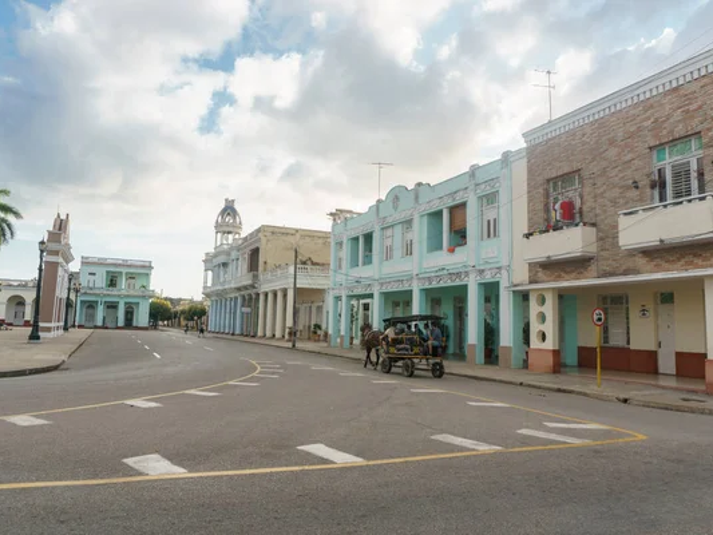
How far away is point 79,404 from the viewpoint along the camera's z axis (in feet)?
33.7

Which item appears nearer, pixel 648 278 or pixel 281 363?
pixel 648 278

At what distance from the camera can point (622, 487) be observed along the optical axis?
5.88 m

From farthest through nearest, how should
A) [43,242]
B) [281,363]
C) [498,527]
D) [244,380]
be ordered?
[43,242] → [281,363] → [244,380] → [498,527]

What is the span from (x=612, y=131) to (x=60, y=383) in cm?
1794

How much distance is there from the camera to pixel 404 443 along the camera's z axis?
25.4 ft

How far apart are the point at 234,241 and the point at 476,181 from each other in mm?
46170

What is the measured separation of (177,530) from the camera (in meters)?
4.25

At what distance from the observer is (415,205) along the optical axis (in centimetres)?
2968

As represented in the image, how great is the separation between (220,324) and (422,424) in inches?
2645

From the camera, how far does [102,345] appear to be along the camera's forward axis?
34017 mm

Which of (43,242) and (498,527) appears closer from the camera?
(498,527)

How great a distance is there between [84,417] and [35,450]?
230 cm

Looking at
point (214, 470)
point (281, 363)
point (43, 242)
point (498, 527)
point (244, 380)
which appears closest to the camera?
point (498, 527)

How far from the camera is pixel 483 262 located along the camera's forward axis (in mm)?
24509

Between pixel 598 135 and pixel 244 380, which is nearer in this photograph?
pixel 244 380

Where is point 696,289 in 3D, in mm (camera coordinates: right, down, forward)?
(10955, 713, 18503)

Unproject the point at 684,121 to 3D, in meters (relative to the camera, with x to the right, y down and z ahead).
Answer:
(9.41, -4.20, 16.47)

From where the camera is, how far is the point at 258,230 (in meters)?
55.7

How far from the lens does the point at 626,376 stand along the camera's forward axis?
19.0m

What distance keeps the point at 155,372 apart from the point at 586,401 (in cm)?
1224

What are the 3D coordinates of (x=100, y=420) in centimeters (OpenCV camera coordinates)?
(-385, 231, 866)

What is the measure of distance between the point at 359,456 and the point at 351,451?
0.30 meters
